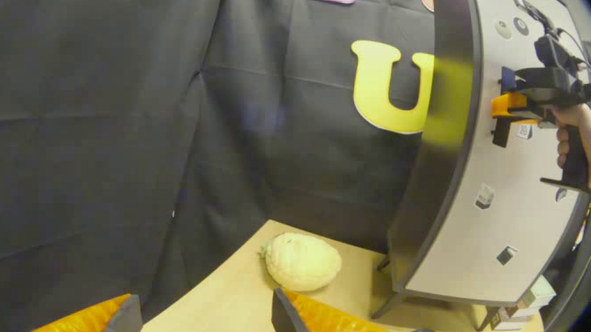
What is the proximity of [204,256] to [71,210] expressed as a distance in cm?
58.7

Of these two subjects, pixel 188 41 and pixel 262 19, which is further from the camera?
pixel 262 19

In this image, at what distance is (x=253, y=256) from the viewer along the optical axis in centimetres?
73.6

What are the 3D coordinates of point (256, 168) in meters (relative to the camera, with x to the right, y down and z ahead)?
(-0.133, 0.009, 0.967)

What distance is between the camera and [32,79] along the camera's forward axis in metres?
0.381

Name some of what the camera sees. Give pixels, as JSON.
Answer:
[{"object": "door", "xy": [482, 189]}]

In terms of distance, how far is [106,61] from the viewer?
555 mm

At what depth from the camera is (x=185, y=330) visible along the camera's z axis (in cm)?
40.6

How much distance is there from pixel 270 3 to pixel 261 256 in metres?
0.986

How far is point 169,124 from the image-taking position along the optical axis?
80.0 cm

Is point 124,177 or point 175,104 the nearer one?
point 124,177

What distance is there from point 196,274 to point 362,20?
4.133 feet

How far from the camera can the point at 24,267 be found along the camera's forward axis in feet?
1.361

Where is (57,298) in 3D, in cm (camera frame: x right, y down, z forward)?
(-63.7, 46.1, 51.0)

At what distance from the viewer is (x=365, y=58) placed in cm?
87.8

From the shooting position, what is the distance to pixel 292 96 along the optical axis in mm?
915

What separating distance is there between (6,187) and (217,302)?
0.559 m

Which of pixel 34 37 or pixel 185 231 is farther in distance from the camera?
pixel 185 231
